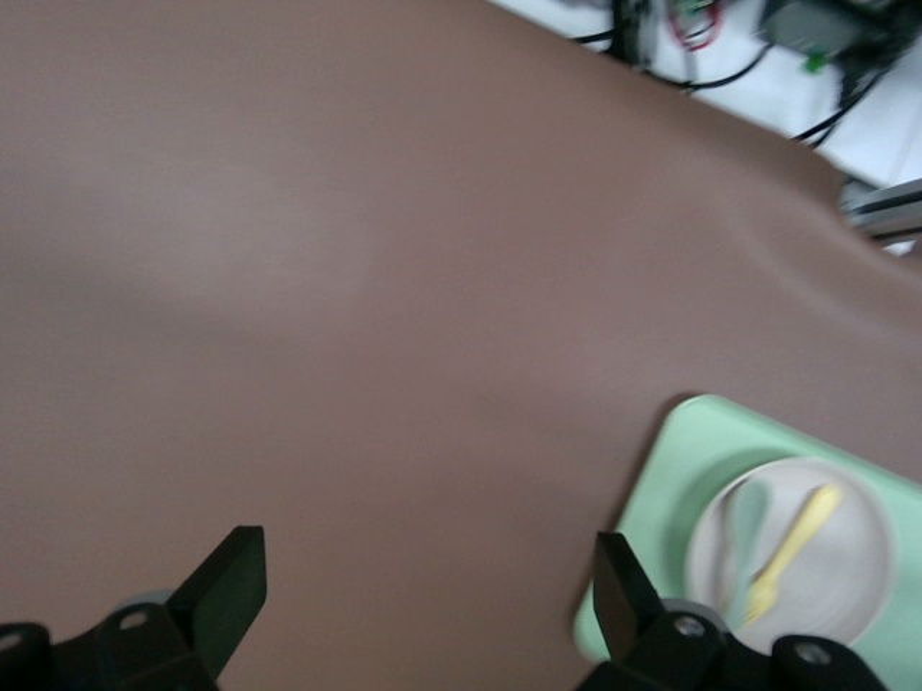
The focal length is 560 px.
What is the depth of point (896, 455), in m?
0.525
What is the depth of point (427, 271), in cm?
49.0
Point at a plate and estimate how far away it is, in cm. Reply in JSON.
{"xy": [837, 583], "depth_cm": 51.2}
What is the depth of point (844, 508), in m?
0.509
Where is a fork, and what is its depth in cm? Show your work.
Pixel: (824, 497)
Endpoints: (745, 621), (833, 484)
Apparent size = sqrt((833 - 745)^2 + (621 - 484)^2) = 163 px
Real size ≈ 14.9 cm
Depth = focal length * real size / apparent size = 560 * 14.9 / 163 = 51.2 cm
